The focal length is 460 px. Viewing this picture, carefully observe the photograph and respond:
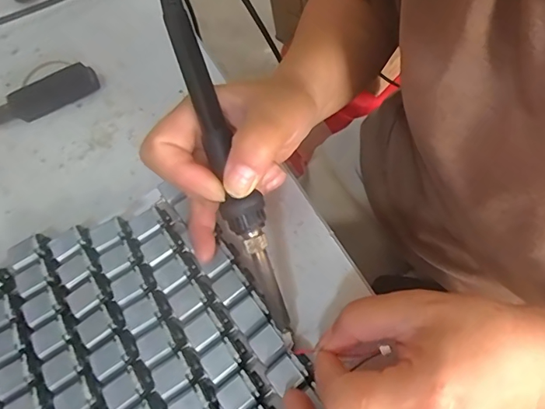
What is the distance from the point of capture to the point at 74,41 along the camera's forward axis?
1.313 feet

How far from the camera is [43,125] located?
37.0cm

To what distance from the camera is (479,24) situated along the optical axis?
21.5cm

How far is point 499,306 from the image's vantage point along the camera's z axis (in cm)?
21.8

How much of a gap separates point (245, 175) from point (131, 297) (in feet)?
0.368

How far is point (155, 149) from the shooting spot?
23.7 cm

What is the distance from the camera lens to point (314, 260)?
0.963 feet

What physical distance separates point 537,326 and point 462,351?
0.049 m

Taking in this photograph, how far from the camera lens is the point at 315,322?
0.278 m

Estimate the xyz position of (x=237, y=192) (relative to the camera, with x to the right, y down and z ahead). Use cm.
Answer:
(-1.6, -0.7, 23.2)

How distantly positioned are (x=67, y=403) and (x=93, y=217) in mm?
117

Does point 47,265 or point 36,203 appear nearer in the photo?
point 47,265

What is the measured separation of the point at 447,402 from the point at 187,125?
7.02 inches

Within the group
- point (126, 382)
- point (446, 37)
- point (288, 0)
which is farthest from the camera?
point (288, 0)

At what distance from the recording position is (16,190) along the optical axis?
349 millimetres

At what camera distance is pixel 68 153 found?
14.01 inches

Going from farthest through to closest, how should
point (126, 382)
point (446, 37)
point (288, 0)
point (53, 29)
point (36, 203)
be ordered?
point (288, 0) > point (53, 29) > point (36, 203) > point (126, 382) > point (446, 37)

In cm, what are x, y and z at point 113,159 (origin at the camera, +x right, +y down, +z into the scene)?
(-11.4, -3.4, 34.9)

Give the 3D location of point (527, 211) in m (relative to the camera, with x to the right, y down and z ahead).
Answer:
(0.140, 0.004, 0.235)

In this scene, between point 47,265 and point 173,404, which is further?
point 47,265

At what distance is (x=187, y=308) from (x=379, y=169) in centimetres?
26.2

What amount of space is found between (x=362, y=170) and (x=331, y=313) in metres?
0.251

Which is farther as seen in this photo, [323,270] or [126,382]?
[323,270]
